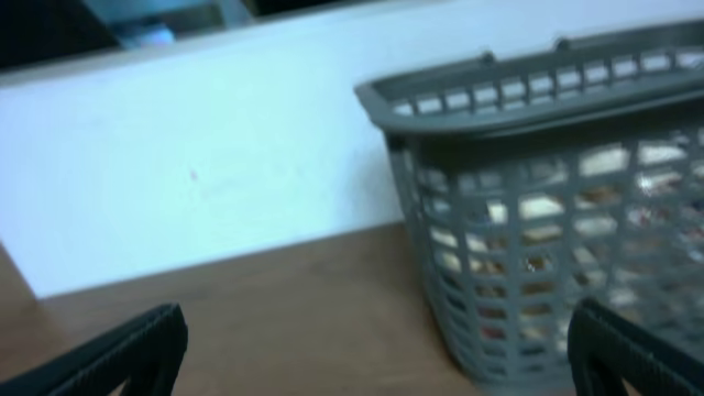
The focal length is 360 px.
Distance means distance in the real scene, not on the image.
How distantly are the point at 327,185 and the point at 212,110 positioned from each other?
228mm

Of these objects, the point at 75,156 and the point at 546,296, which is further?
the point at 75,156

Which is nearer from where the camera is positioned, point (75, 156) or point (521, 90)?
point (521, 90)

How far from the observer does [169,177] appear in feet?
2.01

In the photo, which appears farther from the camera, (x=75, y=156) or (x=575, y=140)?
(x=75, y=156)

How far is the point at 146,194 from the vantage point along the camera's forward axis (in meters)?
0.62

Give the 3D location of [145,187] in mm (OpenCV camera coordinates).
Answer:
(-361, -19, 614)

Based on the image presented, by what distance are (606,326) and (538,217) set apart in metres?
0.16

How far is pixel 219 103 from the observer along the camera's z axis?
1.899 ft

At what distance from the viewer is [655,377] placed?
63mm

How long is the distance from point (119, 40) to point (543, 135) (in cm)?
64.2

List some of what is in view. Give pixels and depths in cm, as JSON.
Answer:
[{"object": "white wall", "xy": [221, 165], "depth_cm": 61.5}, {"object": "container", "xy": [440, 209], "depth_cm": 24.7}]

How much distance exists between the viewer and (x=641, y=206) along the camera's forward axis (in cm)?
22.1

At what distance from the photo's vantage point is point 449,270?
26.4 cm

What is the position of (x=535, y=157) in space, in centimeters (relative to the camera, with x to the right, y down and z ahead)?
(10.2, -2.3, 20.2)

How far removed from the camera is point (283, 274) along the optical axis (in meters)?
0.59

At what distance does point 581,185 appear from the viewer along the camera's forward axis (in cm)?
21.0
